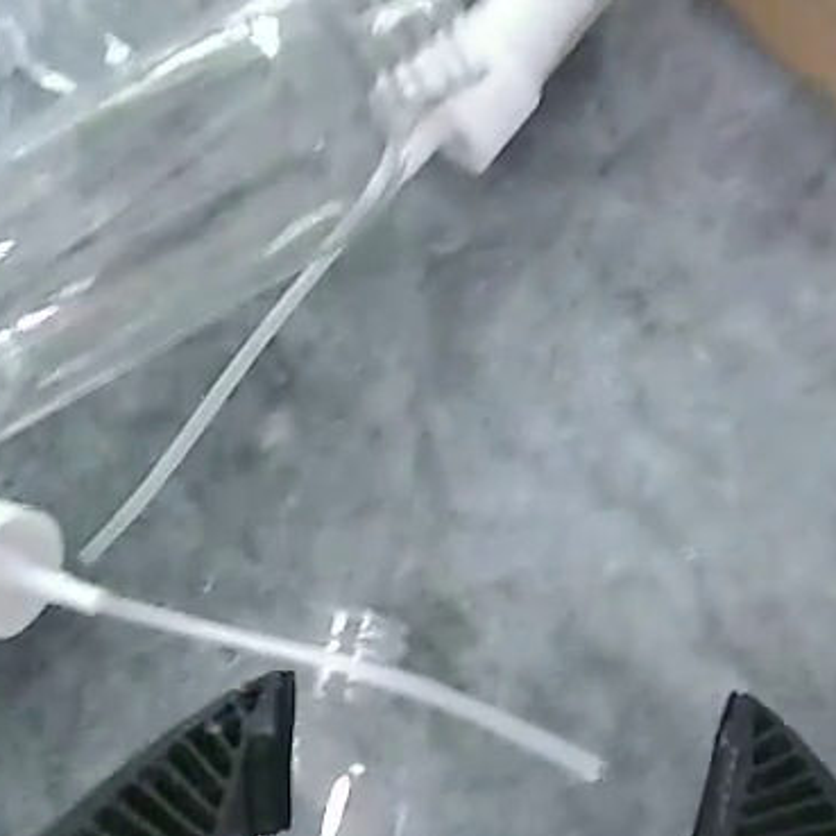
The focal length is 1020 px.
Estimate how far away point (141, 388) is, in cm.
20.3
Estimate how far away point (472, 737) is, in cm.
19.3
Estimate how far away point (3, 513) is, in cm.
17.6
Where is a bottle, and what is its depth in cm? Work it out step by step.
Location: (175, 186)
Opposite edges: (93, 80), (228, 308)
Span in the image = sqrt((228 - 93)**2 + (308 - 80)**2) = 265 px
Real span ~ 5.6 cm
Depth = focal length * real span / span in the image = 1020 * 5.6 / 265 = 21.6 cm
